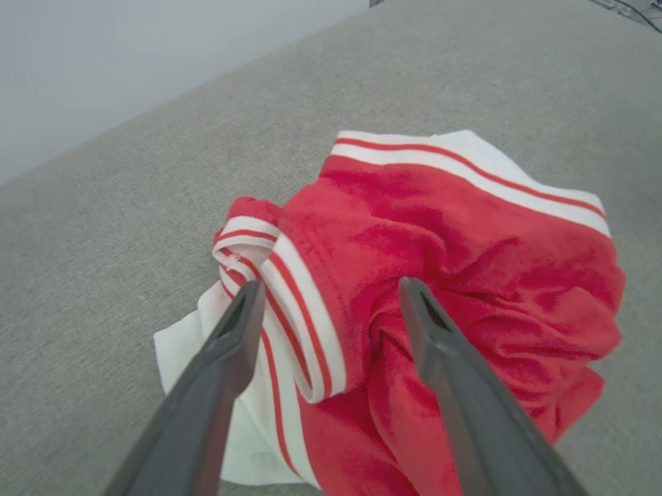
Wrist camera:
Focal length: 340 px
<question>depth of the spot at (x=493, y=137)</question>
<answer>About 265 mm from the camera.</answer>
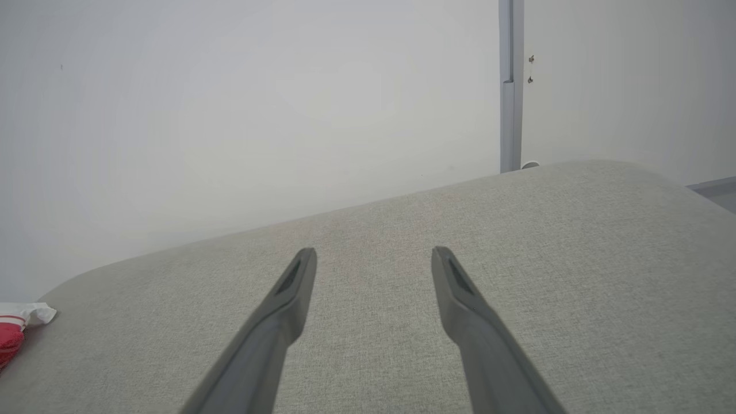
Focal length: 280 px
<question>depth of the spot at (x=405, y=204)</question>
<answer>About 417 mm from the camera.</answer>
